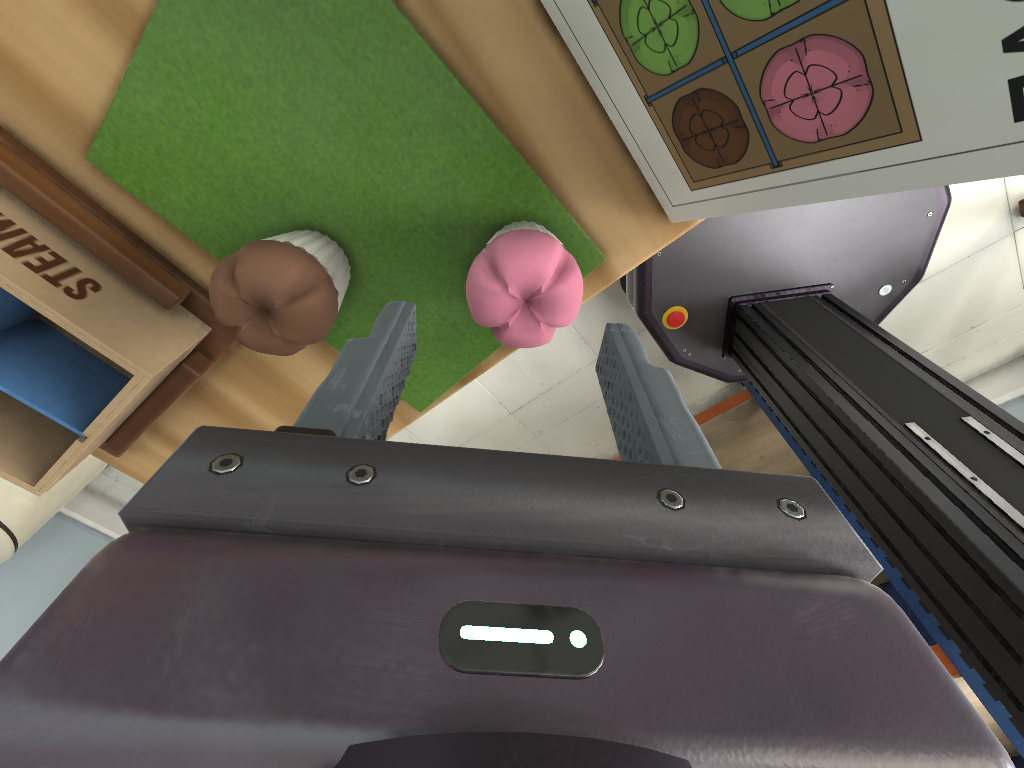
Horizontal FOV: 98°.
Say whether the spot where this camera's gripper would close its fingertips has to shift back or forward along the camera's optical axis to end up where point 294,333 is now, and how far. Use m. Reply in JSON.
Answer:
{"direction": "forward", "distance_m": 0.026}

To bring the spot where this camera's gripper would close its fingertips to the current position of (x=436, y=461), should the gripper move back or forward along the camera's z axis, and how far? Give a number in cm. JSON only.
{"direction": "back", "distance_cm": 8.8}

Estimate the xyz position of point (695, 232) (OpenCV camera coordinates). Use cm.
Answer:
(31.2, -25.7, 75.5)

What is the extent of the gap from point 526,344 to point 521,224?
0.06m

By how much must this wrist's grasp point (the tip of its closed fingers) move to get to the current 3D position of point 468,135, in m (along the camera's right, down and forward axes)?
(-0.019, -0.095, 0.037)

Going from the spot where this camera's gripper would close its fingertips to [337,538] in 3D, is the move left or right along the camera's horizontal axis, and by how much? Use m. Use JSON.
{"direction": "left", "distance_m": 0.024}

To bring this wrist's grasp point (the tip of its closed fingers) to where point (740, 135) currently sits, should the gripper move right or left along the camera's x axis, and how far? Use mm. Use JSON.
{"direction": "right", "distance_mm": 81}

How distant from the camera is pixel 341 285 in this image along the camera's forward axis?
21.4cm

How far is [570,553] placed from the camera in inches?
2.54

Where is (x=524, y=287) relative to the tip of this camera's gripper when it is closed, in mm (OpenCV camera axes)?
(6, -21, 14)

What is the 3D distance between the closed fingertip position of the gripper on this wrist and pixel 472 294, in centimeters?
3.2

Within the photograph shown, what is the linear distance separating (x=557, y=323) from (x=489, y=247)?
4.3cm

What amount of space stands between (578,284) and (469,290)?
0.04 meters

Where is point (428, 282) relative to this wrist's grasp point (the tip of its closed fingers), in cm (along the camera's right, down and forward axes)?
(-4.4, -3.7, 7.7)

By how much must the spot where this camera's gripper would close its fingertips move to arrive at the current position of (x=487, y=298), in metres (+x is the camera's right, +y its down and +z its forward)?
(-0.009, -0.017, 0.016)

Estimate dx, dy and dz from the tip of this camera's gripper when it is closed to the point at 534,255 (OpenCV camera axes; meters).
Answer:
(0.010, -0.032, 0.009)

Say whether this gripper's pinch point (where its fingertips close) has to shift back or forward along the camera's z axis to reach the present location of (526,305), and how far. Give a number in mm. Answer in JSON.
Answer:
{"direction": "forward", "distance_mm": 23}

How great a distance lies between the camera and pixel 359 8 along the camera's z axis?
0.578ft

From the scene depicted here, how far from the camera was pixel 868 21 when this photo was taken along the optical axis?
0.354 ft

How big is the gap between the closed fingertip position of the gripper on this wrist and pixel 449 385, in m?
0.12
